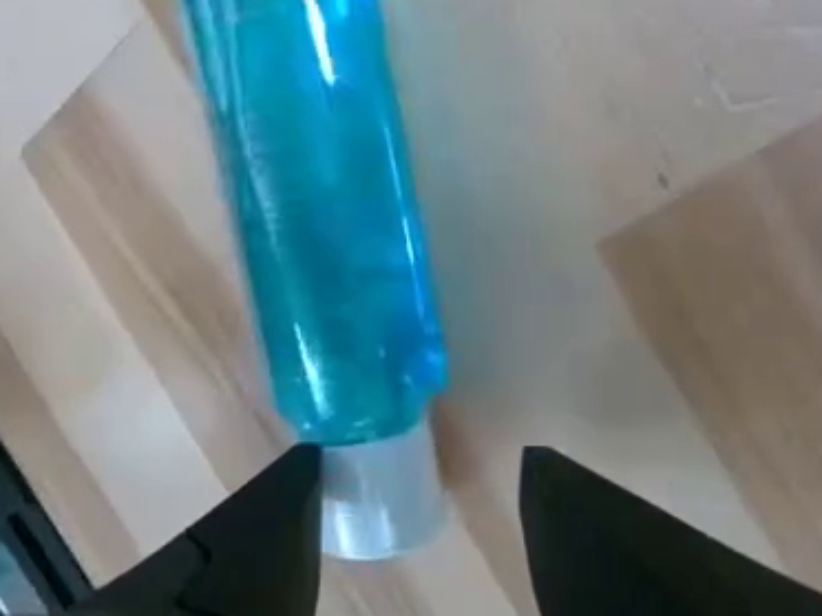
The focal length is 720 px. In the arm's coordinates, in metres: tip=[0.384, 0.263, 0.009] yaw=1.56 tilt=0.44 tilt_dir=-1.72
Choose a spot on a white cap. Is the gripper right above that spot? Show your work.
White cap: pixel (385, 500)
Spot straight below the gripper: (431, 463)
Gap right in the image ≈ -0.006 m
Gap up in the image ≈ -0.005 m
Image right, in the arm's axes = (cos(yaw), sin(yaw)) = (cos(1.56), sin(1.56)) = (0.011, 1.000)
Image up, in the arm's axes = (-sin(yaw), cos(yaw)) = (-1.000, 0.011)
Move = gap right * image right + gap up * image up = -0.006 * (0.011, 1.000) + (-0.005) * (-1.000, 0.011) = (0.005, -0.006) m
Goal = tip + move = (0.384, 0.263) + (0.005, -0.006) = (0.389, 0.257) m
Length of the move = sqrt(0.005^2 + (-0.006)^2) = 0.008 m
Lined up (within 0.02 m)? 0.008 < 0.02, so yes
